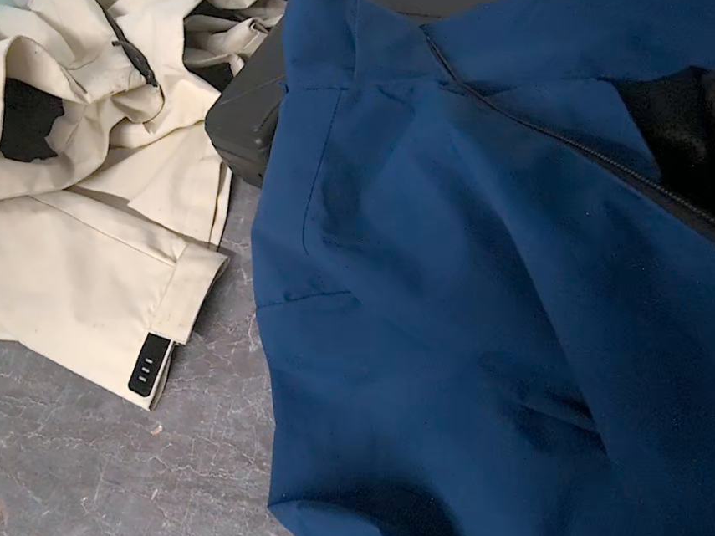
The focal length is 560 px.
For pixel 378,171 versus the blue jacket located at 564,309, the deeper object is pixel 378,171.
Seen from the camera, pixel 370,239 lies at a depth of 25.6 cm.
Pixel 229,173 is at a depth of 46.0 cm.
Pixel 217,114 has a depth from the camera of 41.6 cm.
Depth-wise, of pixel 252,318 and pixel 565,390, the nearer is pixel 565,390.
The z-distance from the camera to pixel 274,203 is 28.2 cm.
